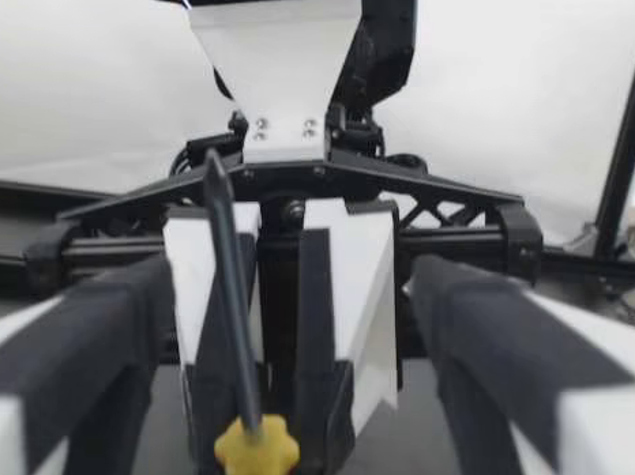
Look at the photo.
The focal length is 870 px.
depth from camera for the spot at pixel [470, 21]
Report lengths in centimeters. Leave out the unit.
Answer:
86.5
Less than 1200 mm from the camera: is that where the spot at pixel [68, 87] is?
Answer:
yes
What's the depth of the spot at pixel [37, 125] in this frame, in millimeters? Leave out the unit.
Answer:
911
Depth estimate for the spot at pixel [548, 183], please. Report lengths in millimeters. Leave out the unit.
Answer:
898
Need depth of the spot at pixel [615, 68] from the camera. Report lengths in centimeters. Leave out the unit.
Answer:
83.8
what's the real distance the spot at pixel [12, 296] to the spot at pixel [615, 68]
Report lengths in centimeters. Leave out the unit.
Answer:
58.6
